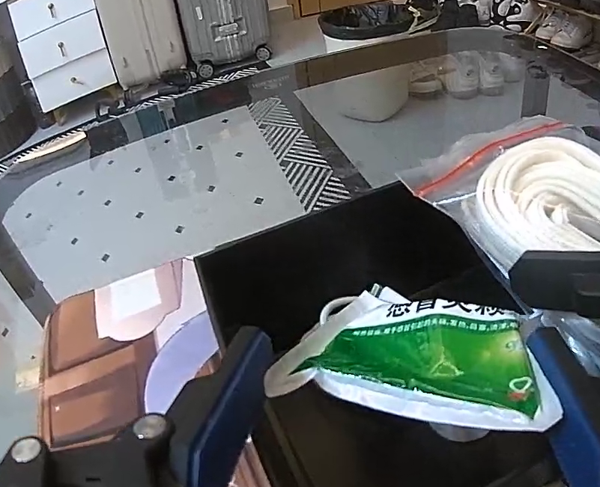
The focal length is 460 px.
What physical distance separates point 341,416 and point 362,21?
1251 millimetres

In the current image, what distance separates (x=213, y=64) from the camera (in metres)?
1.729

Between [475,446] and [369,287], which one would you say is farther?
[369,287]

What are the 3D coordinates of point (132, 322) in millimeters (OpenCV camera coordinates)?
(-97, 45, 250)

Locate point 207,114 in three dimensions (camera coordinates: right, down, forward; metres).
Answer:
(-0.098, -0.129, 0.453)

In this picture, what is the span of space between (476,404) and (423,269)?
0.111 metres

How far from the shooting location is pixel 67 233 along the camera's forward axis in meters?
0.337

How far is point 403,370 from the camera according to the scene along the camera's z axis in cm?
11.3

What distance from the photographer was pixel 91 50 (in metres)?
1.541

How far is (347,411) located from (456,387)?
0.093m

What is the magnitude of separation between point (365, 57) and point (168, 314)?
39.7 centimetres

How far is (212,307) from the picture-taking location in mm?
149

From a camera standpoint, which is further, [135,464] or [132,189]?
[132,189]

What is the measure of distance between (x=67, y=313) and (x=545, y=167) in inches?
10.80

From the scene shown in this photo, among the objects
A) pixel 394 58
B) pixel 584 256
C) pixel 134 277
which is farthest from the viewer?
pixel 394 58

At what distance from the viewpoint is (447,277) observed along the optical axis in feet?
0.706

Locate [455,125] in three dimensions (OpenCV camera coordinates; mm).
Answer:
(128, -99, 360)

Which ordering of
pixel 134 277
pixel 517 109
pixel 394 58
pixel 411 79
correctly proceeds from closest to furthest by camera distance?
pixel 134 277 < pixel 517 109 < pixel 411 79 < pixel 394 58

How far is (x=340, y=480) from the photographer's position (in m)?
0.166

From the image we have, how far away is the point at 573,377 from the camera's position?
8.1 cm

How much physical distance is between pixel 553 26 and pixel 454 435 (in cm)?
186.2

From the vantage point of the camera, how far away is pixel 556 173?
13.5 centimetres

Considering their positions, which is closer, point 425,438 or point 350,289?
point 425,438
